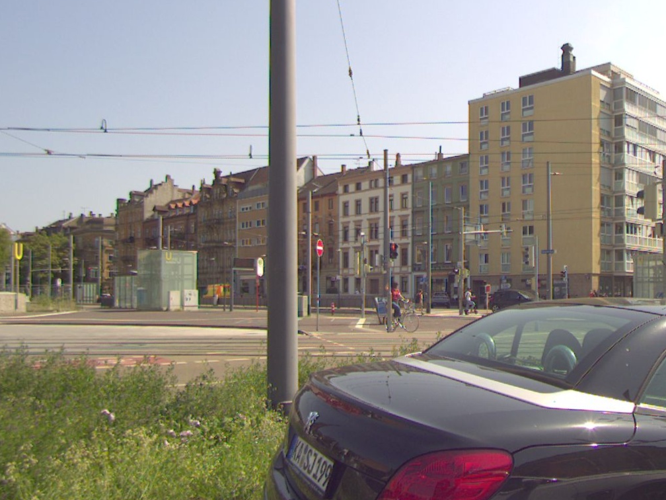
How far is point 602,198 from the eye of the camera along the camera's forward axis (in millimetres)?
65724

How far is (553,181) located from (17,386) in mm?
65088

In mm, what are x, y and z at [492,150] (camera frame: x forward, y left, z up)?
(71726, -17921, 10748)

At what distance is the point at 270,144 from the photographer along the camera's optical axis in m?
6.10

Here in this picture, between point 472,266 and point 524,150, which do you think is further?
point 472,266

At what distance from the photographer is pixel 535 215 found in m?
67.2

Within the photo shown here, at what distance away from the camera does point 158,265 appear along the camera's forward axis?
4809 centimetres

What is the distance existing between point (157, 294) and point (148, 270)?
2002 mm

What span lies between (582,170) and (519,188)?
799 centimetres

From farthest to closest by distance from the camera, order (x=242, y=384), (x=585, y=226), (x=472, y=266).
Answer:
(x=472, y=266) → (x=585, y=226) → (x=242, y=384)

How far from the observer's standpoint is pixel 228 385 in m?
7.69

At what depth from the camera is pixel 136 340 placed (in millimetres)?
18611

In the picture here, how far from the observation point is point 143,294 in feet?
162

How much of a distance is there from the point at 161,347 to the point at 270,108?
11.2m

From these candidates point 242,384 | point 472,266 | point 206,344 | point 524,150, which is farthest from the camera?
point 472,266

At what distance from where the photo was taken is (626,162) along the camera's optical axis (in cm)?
6511

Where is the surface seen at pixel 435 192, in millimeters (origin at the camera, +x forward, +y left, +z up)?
(78402, -12503, 6721)

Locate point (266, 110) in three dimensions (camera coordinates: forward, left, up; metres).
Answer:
(6.12, 0.58, 1.23)

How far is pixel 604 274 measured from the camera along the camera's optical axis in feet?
213

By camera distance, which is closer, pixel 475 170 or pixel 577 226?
pixel 577 226

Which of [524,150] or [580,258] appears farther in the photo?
[524,150]

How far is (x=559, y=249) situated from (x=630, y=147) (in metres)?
13.7

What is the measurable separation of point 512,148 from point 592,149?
29.7 ft
